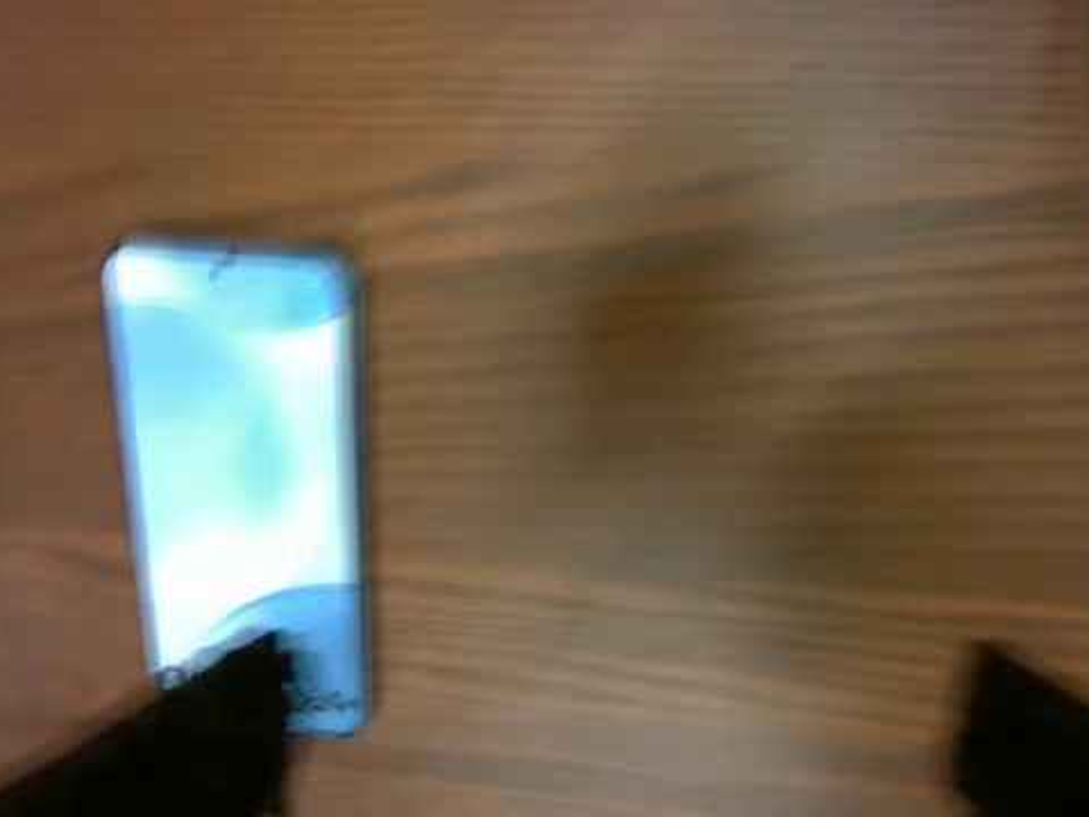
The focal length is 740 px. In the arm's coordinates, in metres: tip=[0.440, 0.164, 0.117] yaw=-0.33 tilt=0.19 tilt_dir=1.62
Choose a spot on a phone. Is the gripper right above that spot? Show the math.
Phone: pixel (228, 314)
Going straight down, the gripper lands at: (669, 422)
Gap right in the image ≈ -0.125 m
Gap up in the image ≈ 0.030 m
Image right, in the arm's axes = (cos(yaw), sin(yaw)) = (cos(-0.33), sin(-0.33)) = (0.946, -0.324)
Image up, in the arm's axes = (-sin(yaw), cos(yaw)) = (0.324, 0.946)
Move = gap right × image right + gap up × image up = -0.125 × (0.946, -0.324) + 0.030 × (0.324, 0.946) = (-0.109, 0.069) m
Target = tip + move = (0.440, 0.164) + (-0.109, 0.069) = (0.331, 0.233) m
Length of the move = √((-0.109)² + 0.069²) = 0.129 m
Lined up (within 0.02 m)? 0.129 ≥ 0.02, so no
